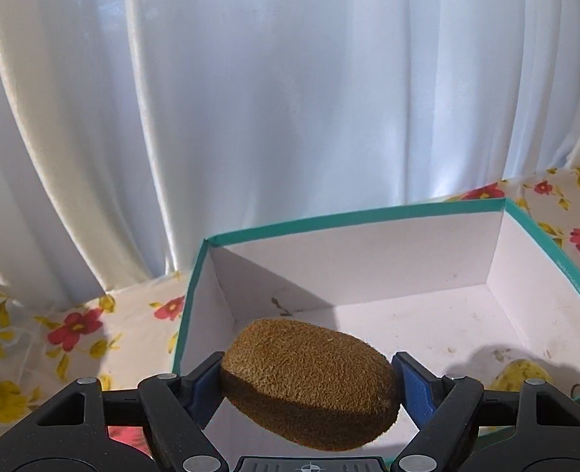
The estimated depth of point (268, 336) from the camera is 12.4 cm.
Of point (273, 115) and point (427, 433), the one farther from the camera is point (273, 115).
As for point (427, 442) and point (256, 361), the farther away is point (256, 361).
